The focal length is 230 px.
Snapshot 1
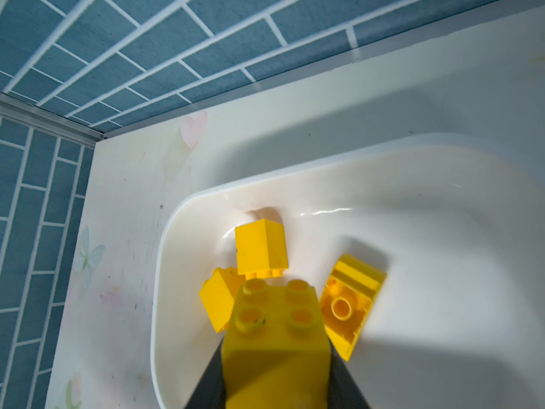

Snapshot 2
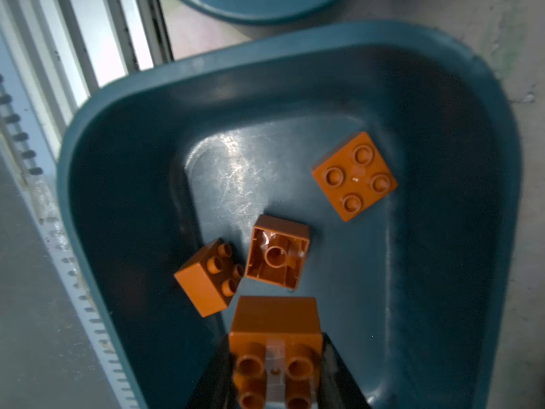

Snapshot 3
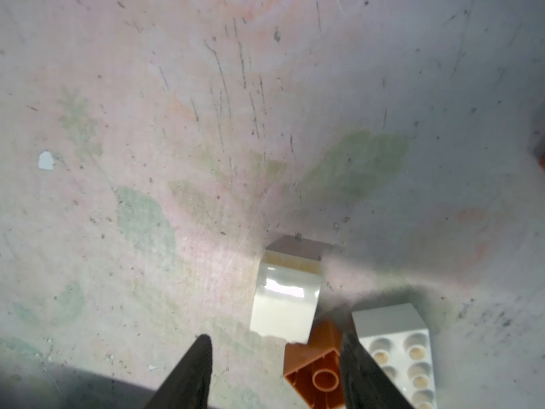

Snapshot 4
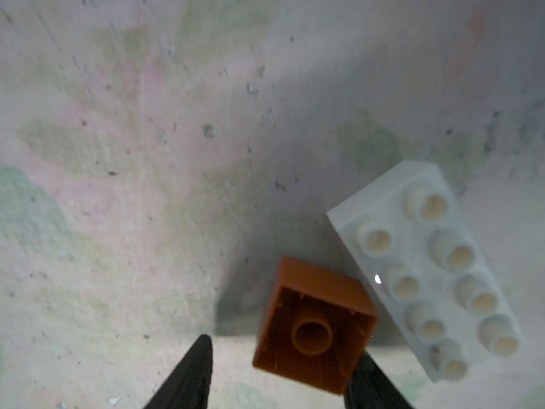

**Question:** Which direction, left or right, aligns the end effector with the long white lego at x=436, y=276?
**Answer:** right

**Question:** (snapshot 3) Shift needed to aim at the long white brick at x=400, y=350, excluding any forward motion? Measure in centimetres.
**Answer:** 6.3 cm to the right and 1.7 cm down

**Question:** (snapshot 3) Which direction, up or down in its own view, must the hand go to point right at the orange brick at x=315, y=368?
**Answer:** down

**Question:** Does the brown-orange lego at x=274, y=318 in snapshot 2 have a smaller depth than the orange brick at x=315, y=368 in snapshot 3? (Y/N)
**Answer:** Y

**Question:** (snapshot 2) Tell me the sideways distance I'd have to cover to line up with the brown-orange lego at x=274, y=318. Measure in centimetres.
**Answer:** 0.2 cm to the right

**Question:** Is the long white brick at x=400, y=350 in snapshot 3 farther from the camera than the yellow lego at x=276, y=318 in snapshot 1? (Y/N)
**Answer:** Y

